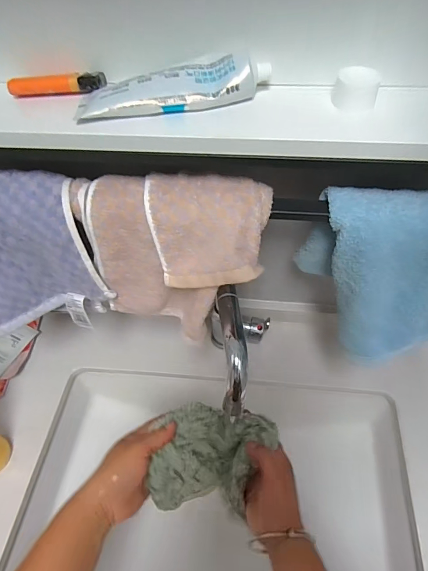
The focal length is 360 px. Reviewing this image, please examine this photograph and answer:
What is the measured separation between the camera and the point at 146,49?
0.64 meters

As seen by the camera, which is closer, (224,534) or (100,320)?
(224,534)

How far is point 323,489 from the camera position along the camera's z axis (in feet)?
1.98

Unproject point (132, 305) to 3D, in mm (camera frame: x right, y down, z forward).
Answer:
(-97, 24, 432)

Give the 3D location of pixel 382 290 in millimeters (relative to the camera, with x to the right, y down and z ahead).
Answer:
(162, 5, 349)

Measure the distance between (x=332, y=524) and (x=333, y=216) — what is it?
51.5 cm

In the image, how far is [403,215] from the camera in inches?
12.19

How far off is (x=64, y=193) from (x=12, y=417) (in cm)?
41.5

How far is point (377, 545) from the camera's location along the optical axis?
52.9cm

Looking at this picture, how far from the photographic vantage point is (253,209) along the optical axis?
12.56 inches

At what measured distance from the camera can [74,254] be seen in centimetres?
36.6

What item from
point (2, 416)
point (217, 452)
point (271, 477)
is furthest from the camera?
point (2, 416)

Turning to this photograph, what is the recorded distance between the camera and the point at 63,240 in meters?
0.36

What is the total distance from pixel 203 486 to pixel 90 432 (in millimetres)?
289

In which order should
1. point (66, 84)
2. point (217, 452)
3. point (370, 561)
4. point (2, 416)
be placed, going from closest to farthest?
point (66, 84)
point (217, 452)
point (370, 561)
point (2, 416)

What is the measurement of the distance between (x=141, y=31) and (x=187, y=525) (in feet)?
2.67

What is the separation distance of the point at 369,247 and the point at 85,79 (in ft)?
0.95

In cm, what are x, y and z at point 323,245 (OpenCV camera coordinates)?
(11.7, -4.3, 38.8)

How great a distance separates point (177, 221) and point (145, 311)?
14.9 centimetres

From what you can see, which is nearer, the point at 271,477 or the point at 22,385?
the point at 271,477

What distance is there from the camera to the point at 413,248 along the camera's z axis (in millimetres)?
322

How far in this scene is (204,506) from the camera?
56.3 cm

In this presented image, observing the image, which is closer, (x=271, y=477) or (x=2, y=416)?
(x=271, y=477)
